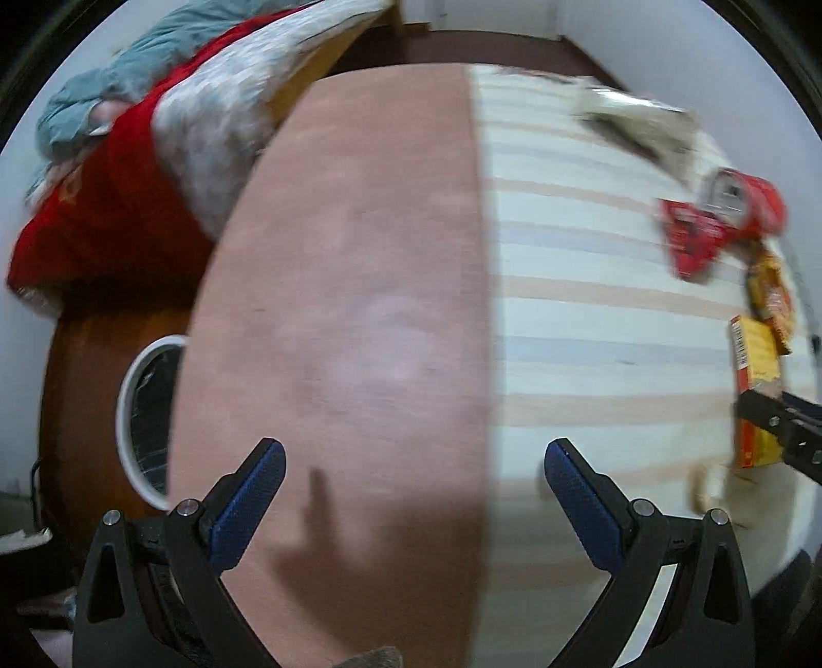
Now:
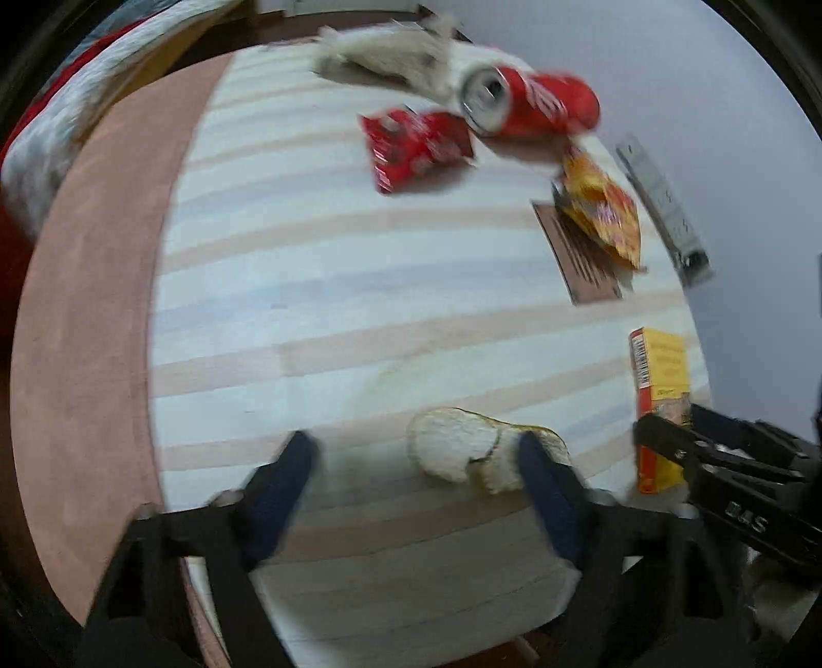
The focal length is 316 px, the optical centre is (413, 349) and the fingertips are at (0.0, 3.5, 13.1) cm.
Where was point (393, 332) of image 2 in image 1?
[693, 399]
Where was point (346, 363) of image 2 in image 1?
[668, 417]
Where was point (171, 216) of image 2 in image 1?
[494, 234]
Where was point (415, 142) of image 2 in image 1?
[709, 241]
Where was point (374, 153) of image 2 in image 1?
[672, 238]
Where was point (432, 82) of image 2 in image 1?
[682, 166]
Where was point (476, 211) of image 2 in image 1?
[726, 306]
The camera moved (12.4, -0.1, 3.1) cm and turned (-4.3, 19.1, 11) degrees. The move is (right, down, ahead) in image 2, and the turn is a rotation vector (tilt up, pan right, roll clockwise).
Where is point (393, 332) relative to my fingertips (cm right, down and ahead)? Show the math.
Match in image 1: (693, 399)
Lens distortion: too large to triangulate
Depth ≈ 14.5 cm
Right of the camera = (x - centre x) × depth / focal length = (393 - 413) × 14.5 / 316 = -0.9 cm
Down from the camera = (y - centre y) × depth / focal length = (332 - 349) × 14.5 / 316 = -0.8 cm
From the fingertips = (right, down, depth) - fingertips = (-0.9, -0.8, 14.5) - (0.0, 3.5, 13.1) = (-0.9, -4.3, 1.4) cm
Between the fingers? no
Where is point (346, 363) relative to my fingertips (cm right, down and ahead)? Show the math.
Match in image 1: (668, 417)
Lens distortion: too large to triangulate
Depth ≈ 13.7 cm
Right of the camera = (x - centre x) × depth / focal length = (346 - 413) × 13.7 / 316 = -2.9 cm
Down from the camera = (y - centre y) × depth / focal length = (363 - 349) × 13.7 / 316 = 0.6 cm
From the fingertips = (right, down, depth) - fingertips = (-2.9, 0.6, 13.7) - (0.0, 3.5, 13.1) = (-2.9, -2.9, 0.6) cm
Between the fingers? no
